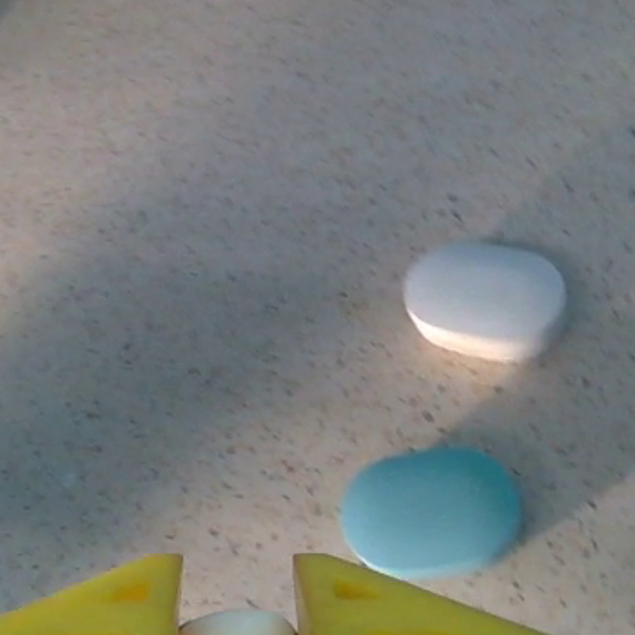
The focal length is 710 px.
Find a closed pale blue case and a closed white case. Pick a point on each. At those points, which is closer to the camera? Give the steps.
Closed pale blue case: pixel (432, 512), depth ~ 23.5 cm
Closed white case: pixel (485, 300), depth ~ 26.3 cm
Compare the depths: 23.5 < 26.3
Closer to the camera: closed pale blue case
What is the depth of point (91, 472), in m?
0.330
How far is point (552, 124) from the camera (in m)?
0.320
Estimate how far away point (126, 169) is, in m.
0.427
